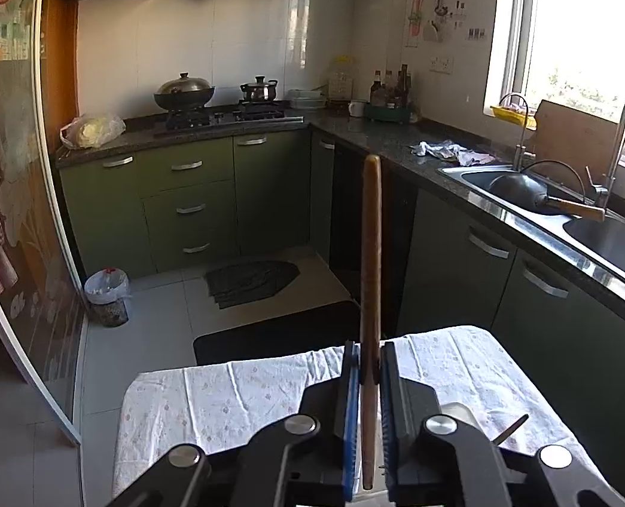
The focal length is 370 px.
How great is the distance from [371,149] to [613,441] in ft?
3.898

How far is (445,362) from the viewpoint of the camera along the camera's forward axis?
1.683 feet

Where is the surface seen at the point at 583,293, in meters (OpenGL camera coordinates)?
(0.534, -0.078, -0.586)

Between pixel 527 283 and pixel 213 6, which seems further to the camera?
pixel 213 6

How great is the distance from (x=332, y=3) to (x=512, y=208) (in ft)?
6.302

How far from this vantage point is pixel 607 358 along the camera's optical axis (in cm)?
53.6

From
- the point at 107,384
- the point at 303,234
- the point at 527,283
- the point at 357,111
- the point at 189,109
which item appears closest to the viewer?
the point at 527,283

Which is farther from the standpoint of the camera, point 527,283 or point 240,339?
point 240,339

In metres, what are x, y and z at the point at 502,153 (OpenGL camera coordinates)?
(0.749, 0.412, -1.302)

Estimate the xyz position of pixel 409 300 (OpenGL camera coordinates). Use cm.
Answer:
(33.7, -16.4, -124.2)

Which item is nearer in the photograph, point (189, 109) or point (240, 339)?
point (240, 339)

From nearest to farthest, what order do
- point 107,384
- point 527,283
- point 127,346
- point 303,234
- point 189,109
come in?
point 527,283 → point 107,384 → point 127,346 → point 189,109 → point 303,234

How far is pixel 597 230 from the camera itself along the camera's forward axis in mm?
837

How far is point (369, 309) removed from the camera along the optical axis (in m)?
0.115

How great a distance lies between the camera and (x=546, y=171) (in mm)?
1051

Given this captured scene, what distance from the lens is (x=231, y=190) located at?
1802mm

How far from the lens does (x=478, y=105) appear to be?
1.429 metres

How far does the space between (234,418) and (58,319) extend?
4.112 ft

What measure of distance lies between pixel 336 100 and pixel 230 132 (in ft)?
2.869

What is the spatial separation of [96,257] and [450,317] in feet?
5.458

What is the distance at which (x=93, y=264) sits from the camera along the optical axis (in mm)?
1674

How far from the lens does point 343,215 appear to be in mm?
1623

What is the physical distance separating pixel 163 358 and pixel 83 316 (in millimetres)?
533
